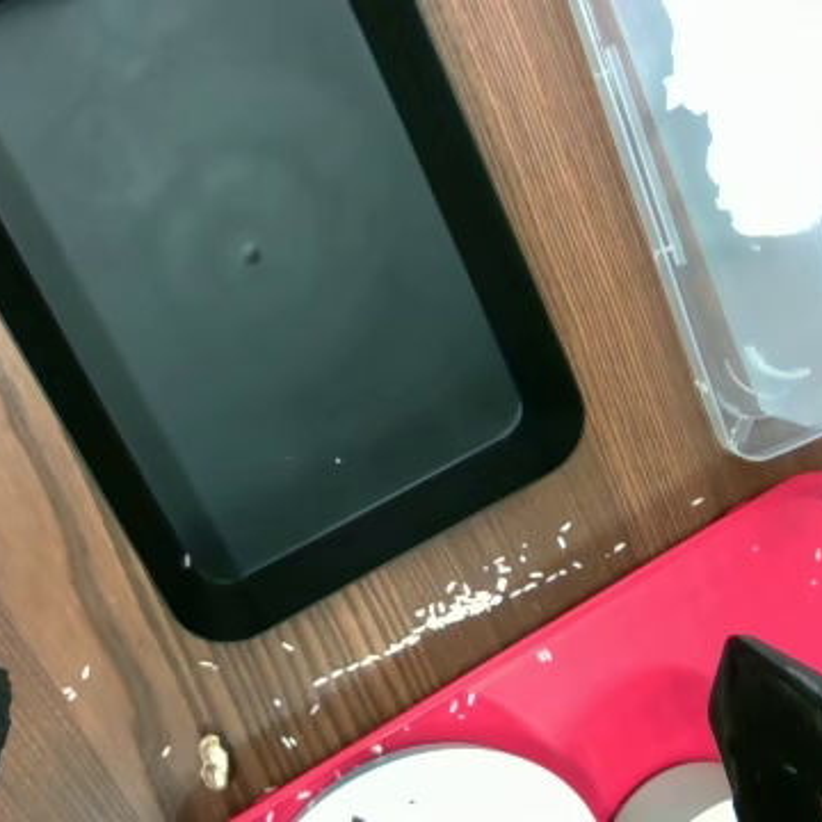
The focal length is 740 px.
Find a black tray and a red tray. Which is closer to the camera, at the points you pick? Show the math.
Black tray: pixel (224, 272), depth ≈ 31.0 cm
Red tray: pixel (724, 617), depth ≈ 38.5 cm
Comparison: 31.0 < 38.5
Closer: black tray
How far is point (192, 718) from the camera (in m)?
0.33
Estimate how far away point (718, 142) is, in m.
0.32
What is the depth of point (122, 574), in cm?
31.8
